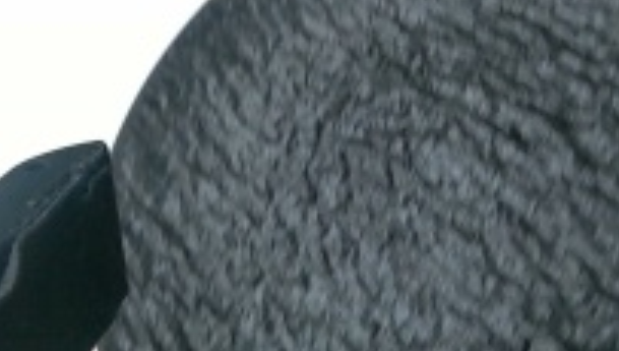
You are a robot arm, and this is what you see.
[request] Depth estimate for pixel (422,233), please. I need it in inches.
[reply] The camera is 6.5 inches from pixel (422,233).
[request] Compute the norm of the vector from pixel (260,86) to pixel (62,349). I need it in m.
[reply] 0.139 meters or so.
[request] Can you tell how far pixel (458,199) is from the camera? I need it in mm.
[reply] Somewhere near 165 millimeters.
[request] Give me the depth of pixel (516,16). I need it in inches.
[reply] Maybe 7.2 inches.
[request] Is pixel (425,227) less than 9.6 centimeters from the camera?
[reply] nope
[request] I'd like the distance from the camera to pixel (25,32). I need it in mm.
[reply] 347 millimeters.
